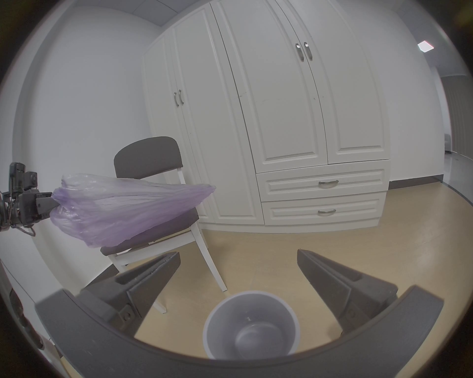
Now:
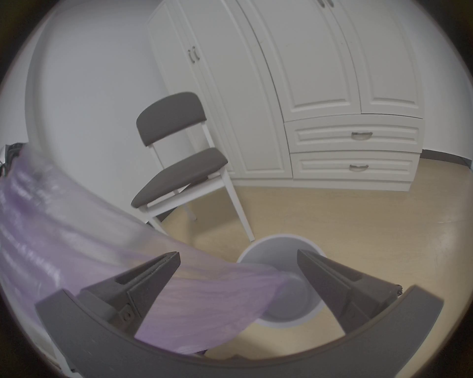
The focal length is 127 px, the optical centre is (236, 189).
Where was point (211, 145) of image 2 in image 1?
[185, 192]
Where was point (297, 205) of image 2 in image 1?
[269, 252]
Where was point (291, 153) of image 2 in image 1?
[262, 202]
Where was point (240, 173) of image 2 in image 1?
[213, 218]
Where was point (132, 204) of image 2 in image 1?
[101, 252]
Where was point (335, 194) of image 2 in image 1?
[306, 238]
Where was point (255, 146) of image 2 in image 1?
[228, 193]
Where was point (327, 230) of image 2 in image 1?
[299, 276]
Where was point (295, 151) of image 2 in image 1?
[266, 200]
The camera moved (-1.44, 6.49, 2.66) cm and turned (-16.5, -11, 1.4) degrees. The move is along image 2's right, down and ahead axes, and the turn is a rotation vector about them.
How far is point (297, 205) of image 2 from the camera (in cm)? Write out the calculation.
Match in image 1: (269, 252)
Lens distortion: too large to triangulate
Estimated depth ≈ 70.9 cm
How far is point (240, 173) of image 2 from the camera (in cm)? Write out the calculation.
Match in image 1: (213, 218)
Lens distortion: small
With the camera's turn undone = (213, 218) rotated by (16.5, 11, -1.4) degrees = (238, 181)
Shift in y = 181 - 173 = 8 px, too small to triangulate
Estimated depth ≈ 100.9 cm
